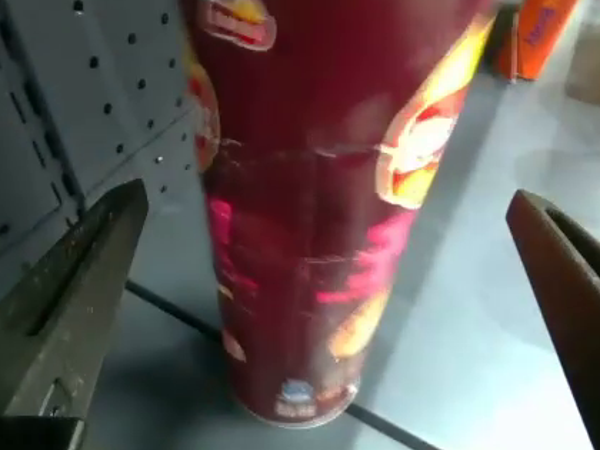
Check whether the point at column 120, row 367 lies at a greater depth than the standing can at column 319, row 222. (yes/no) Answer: Yes
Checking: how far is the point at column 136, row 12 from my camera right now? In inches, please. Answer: About 8.2 in
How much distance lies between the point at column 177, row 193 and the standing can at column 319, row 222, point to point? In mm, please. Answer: About 197 mm
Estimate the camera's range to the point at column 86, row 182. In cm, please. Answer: About 21.8 cm
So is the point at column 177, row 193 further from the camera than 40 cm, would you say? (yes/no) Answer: No
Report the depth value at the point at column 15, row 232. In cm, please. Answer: About 19.3 cm
